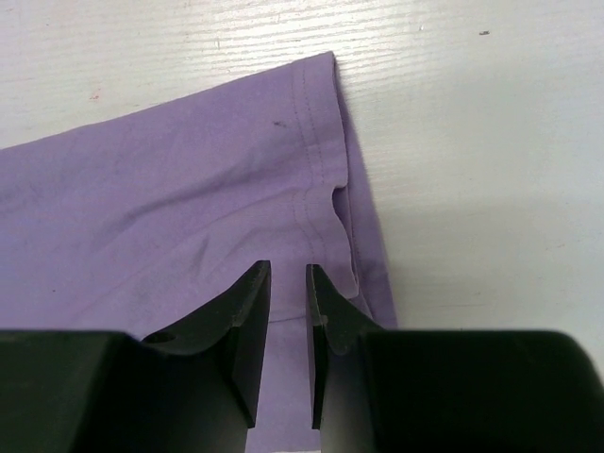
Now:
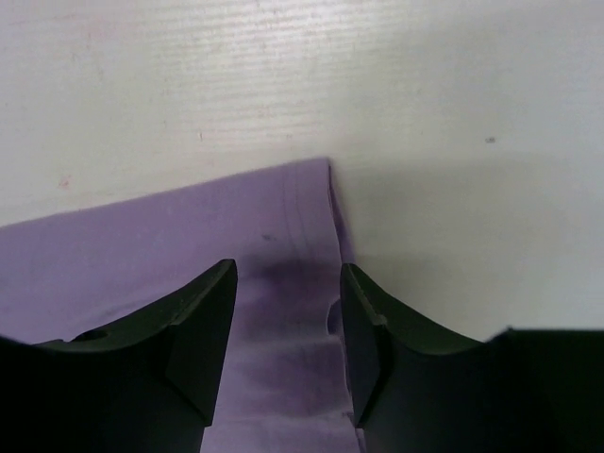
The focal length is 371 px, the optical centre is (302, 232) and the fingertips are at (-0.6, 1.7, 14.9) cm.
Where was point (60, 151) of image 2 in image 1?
[92, 66]
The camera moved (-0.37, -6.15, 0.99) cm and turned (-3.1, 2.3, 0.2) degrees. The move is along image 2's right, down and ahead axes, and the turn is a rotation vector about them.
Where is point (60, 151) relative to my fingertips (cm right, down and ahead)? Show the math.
Match in image 1: (92, 66)
Lens distortion: small
Without the rotation = (92, 66) rotated by (3.1, -2.3, -0.2) degrees = (65, 38)
Disparity in y = 38 - 151 = -113 px
Pixels from centre = 38 - 232 = -194 px
Depth = (focal length * move down - pixels from centre * move ahead) / disparity = (371 * (-6.15) - (-194) * 0.99) / (-113) = (-2281.65 - (-192.06)) / (-113) = -2089.59 / (-113) = 18.5 cm
Right of the camera = (x - centre x) * depth / focal length = (60 - 302) * 18.5 / 371 = -12.1 cm
Down from the camera = (y - centre y) * depth / focal length = (151 - 232) * 18.5 / 371 = -4.0 cm
From the fingertips = (right, down, depth) - fingertips = (-12.1, -4.0, 18.5) - (-0.6, 1.7, 14.9) = (-11.5, -5.7, 3.6) cm
Would closing now pinch that exact spot? no
